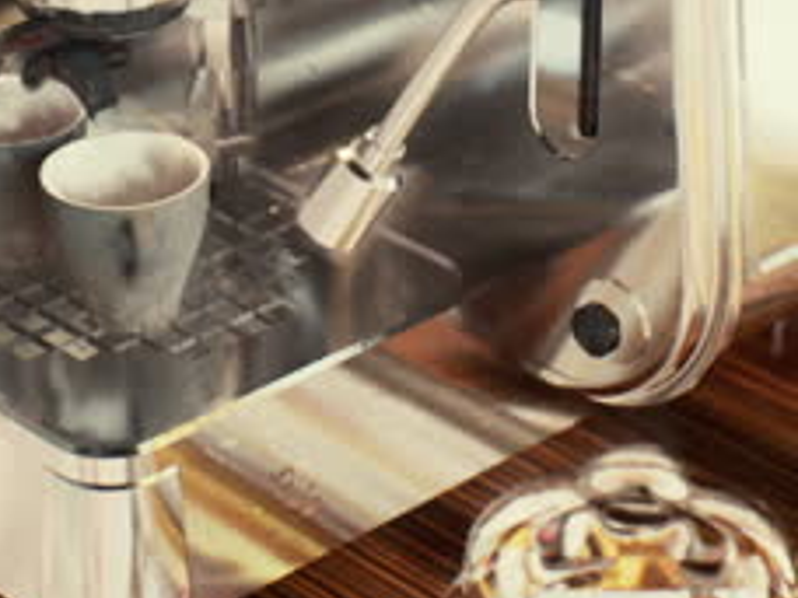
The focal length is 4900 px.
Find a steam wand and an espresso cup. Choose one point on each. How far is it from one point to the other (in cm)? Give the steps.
Steam wand: at (474, 15), depth ~ 144.6 cm
Espresso cup: at (127, 225), depth ~ 151.8 cm
Offset in the image plane ~ 12.4 cm
Depth offset = 151.8 - 144.6 = 7.2 cm
Distance = sqrt(offset in the image plane**2 + depth offset**2) = sqrt(12.4**2 + 7.2**2) = 14.3 cm
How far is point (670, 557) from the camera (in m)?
1.320
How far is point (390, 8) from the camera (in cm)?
156.0
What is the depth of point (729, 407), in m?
1.606
